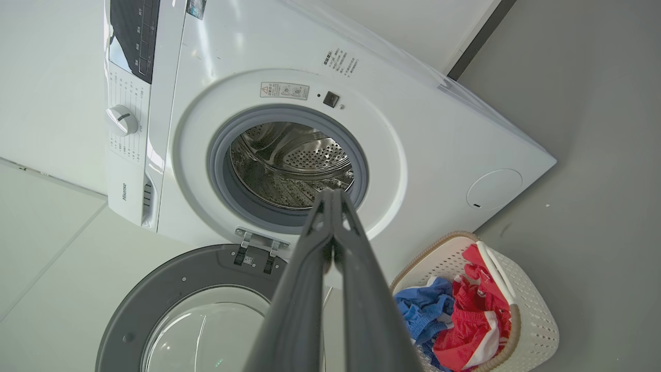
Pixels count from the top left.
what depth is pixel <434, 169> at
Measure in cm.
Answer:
Its depth is about 49.8 cm.
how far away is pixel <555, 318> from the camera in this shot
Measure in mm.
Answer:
About 423 mm from the camera.
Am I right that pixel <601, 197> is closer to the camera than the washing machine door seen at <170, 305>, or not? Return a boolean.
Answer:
true
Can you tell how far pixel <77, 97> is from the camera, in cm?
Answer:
Roughly 102.7 cm from the viewpoint.
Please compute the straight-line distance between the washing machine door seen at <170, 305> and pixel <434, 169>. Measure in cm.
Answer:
About 61.8 cm apart.
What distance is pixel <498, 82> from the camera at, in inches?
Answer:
Pixel <498, 82> sits about 29.7 in away.
